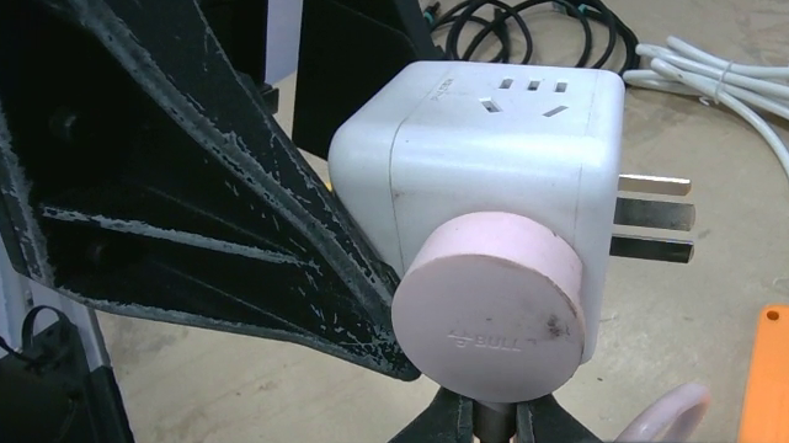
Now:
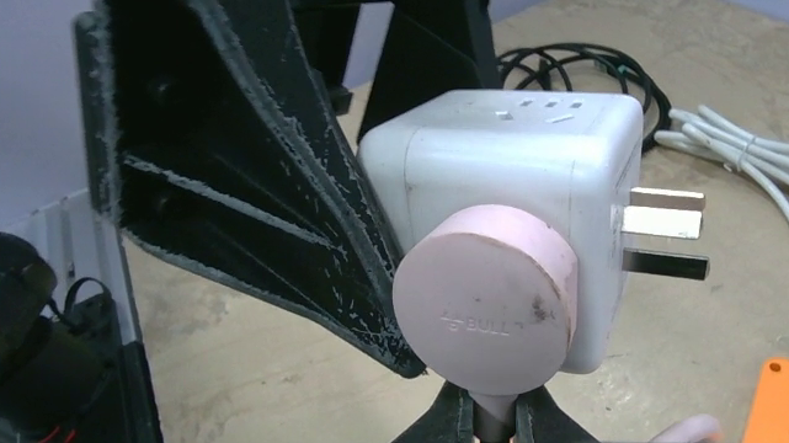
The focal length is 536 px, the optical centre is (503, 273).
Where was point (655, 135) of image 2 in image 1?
[624, 76]
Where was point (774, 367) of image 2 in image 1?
[772, 315]
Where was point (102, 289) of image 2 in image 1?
[59, 317]
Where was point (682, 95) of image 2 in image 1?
[649, 27]
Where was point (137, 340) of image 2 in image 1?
[104, 364]
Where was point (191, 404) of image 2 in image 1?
[166, 425]
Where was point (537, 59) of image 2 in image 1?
[490, 9]
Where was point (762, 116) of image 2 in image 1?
[737, 40]
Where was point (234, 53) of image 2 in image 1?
moved
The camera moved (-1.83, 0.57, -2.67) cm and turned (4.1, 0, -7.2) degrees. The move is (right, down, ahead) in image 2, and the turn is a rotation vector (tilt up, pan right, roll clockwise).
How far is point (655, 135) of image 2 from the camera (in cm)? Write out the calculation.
Same point in image 1: (624, 76)
Lens distortion: small
Corrected for the turn = (624, 76) rotated by (-4.1, 0, 7.2) degrees = (642, 135)
Shift in x = 642 - 655 = -13 px
Pixels from centre = 642 - 503 = 139 px
Depth = (focal length * move right - pixels from centre * move ahead) / shift = (536 * (-1.83) - 139 * (-2.67)) / (-13) = (-980.88 - (-371.13)) / (-13) = -609.75 / (-13) = 46.9 cm
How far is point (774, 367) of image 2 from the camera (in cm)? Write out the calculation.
Same point in image 1: (772, 315)
Lens distortion: small
Corrected for the turn = (772, 315) rotated by (-4.1, 0, 7.2) degrees = (765, 388)
Shift in y = 388 - 367 = 21 px
Pixels from centre = 388 - 273 = 115 px
Depth = (focal length * move down - pixels from centre * move ahead) / shift = (536 * 0.57 - 115 * (-2.67)) / 21 = (305.52 - (-307.05)) / 21 = 612.57 / 21 = 29.2 cm
